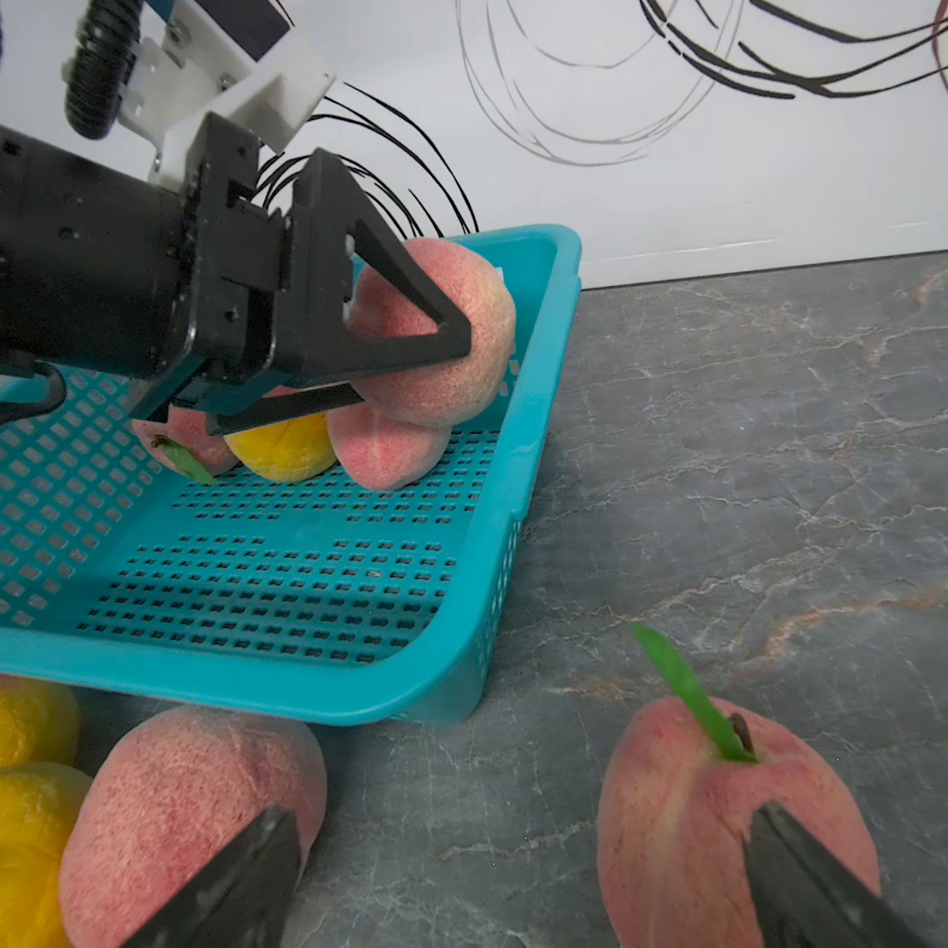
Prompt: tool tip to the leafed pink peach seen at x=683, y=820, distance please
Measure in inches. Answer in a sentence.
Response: The gap from the gripper tips to the leafed pink peach seen at x=683, y=820 is around 2.5 in.

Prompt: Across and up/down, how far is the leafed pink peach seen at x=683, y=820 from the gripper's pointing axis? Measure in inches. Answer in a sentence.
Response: Aligning the claw with the leafed pink peach seen at x=683, y=820 in the gripper frame takes 1.6 in to the right and 1.8 in down.

